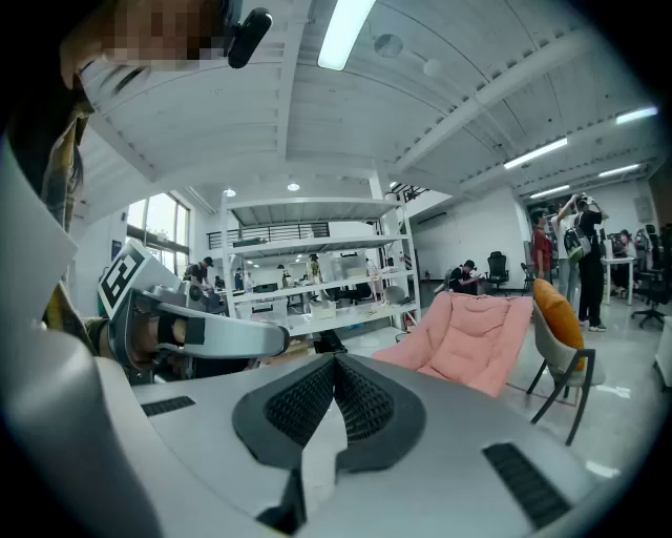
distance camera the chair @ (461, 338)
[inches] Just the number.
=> 30.2
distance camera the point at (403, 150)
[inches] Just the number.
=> 83.1
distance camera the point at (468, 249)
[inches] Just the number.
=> 154.5
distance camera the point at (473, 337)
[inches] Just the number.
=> 27.8
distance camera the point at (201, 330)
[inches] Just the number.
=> 3.6
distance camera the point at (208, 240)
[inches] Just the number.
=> 198.0
